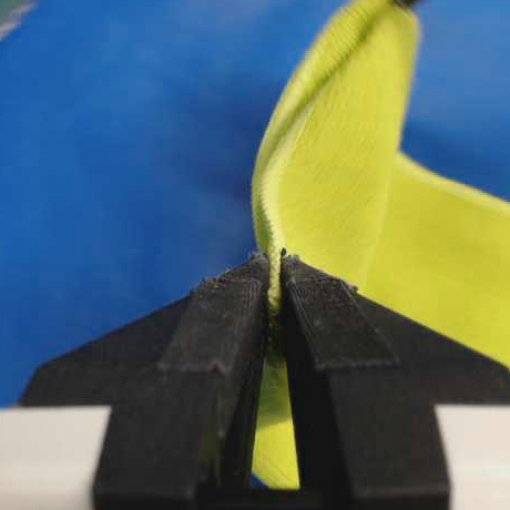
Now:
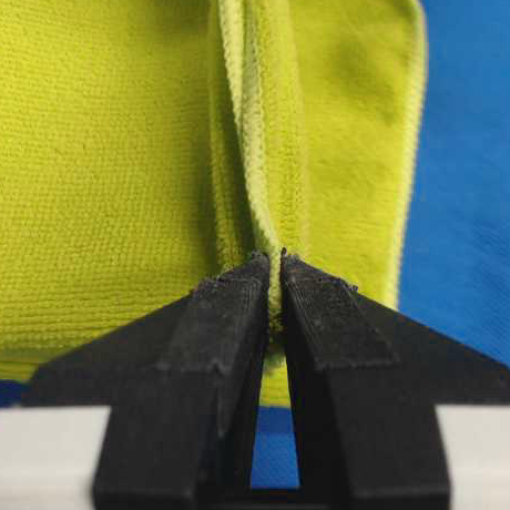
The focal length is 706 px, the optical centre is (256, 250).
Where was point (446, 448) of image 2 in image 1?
on the gripper
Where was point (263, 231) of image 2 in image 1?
moved
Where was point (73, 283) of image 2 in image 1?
out of view
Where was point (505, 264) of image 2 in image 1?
out of view
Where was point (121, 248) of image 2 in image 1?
out of view
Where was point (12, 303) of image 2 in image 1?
out of view
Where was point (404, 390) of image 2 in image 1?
on the gripper
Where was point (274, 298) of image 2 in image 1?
moved
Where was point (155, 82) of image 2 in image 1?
out of view
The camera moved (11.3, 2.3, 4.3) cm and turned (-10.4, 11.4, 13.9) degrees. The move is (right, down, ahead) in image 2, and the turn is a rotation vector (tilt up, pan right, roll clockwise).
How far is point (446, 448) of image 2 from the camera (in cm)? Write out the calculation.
Match in image 1: it moves with the camera, so can't triangulate
Estimated depth ≈ 7.0 cm
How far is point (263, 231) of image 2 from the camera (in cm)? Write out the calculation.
Match in image 1: it moved, so can't triangulate
Estimated depth ≈ 16.1 cm
